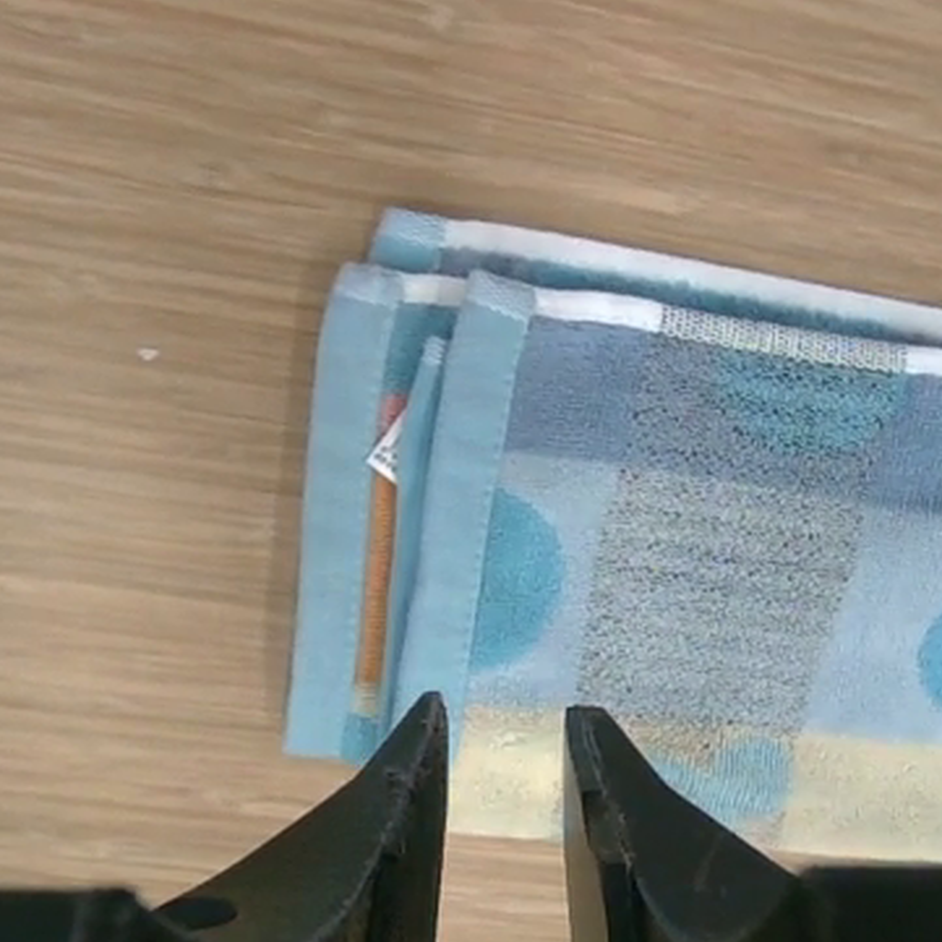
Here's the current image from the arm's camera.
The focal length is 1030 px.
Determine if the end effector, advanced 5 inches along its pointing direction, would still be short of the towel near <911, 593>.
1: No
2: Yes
1
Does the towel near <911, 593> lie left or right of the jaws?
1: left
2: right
2
